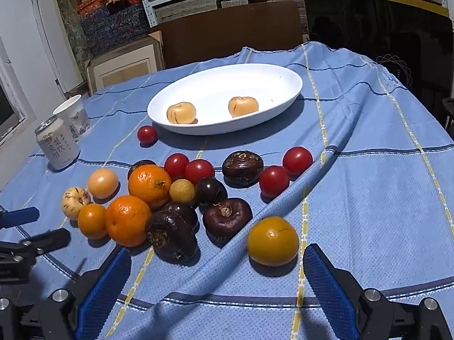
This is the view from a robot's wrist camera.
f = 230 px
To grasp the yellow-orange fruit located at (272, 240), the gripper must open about 1.5 inches.
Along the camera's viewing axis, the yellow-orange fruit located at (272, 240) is 6.0 inches out.
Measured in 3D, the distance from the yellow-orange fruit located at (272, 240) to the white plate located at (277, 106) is 7.2 inches.
